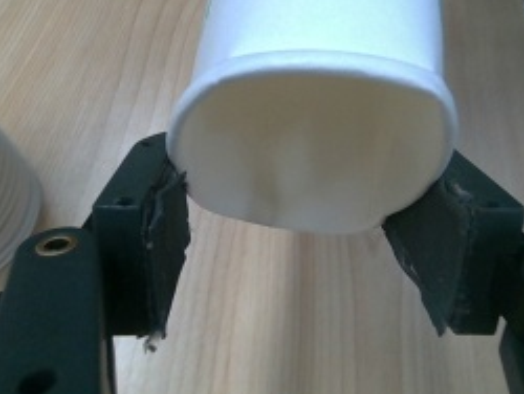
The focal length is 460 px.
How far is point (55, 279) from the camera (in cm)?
6.6
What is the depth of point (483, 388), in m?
0.173
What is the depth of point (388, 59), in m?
0.070
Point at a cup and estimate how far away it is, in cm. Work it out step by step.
Pixel: (313, 126)
Endpoints: (193, 77), (441, 77)
Size in pixels = 441 − 193 = 248 px
Actual size ≈ 4.0 cm
Depth = focal length × actual size ÷ size in pixels = 460 × 4.0 ÷ 248 = 7.4 cm
